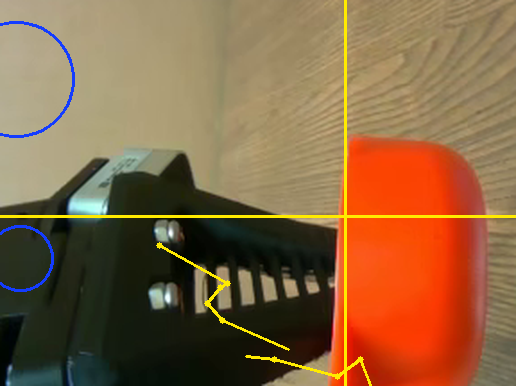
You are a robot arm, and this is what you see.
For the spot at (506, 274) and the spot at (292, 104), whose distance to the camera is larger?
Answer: spot at (292, 104)
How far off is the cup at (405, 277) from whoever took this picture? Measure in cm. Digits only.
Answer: 9.5
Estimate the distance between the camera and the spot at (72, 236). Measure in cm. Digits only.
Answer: 13.1
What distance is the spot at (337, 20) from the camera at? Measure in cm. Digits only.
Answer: 53.3
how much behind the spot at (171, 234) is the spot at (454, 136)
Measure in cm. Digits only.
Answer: 23.3
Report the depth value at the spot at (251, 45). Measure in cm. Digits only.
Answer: 76.0
